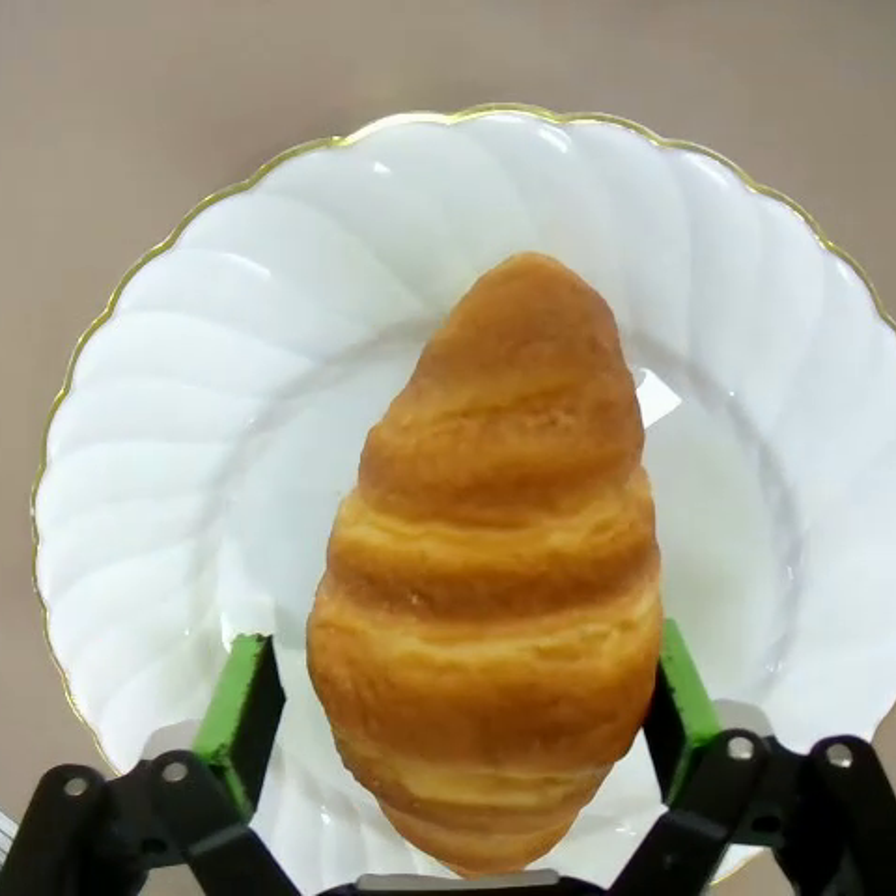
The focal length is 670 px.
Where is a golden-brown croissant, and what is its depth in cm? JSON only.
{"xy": [488, 560], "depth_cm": 10.4}
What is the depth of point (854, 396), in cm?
12.1
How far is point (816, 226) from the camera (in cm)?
12.0
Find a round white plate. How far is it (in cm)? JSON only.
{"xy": [195, 372], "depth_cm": 13.0}
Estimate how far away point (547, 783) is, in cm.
11.0
